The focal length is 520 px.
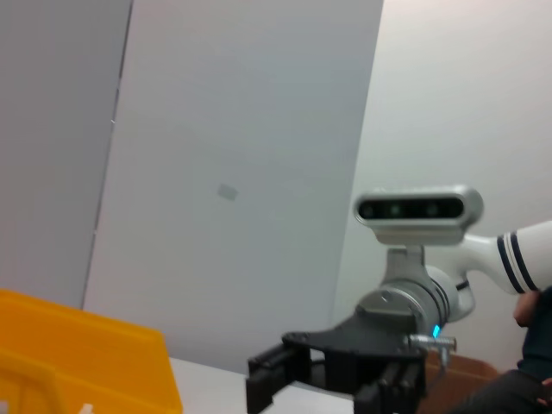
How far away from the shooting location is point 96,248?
2.861ft

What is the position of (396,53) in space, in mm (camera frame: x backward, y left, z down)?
(-2492, -593, -735)

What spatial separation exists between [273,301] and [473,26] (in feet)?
6.913

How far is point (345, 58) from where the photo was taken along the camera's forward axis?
87.0 centimetres

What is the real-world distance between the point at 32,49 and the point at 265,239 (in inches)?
17.24

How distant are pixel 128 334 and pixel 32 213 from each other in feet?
0.963

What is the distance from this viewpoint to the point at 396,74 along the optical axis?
249.7 centimetres

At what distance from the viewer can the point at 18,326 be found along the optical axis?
51.9 cm

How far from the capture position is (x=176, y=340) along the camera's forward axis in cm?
87.6

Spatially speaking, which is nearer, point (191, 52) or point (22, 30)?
point (22, 30)

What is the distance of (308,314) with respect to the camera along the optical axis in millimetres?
876

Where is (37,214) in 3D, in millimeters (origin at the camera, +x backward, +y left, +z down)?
(-703, 308, 6)

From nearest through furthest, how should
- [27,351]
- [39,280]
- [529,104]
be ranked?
[27,351]
[39,280]
[529,104]

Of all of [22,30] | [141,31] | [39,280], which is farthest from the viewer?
[141,31]

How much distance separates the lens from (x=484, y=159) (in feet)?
8.225

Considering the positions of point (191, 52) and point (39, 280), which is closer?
point (39, 280)

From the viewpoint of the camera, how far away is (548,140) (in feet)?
8.107

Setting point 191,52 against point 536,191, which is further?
point 536,191

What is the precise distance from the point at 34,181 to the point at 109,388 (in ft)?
1.047

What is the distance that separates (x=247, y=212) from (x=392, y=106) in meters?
1.815

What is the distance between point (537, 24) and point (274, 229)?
219.4cm

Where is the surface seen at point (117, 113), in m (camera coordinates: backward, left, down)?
(-0.868, 0.250, -0.159)

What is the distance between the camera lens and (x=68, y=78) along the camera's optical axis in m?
0.722
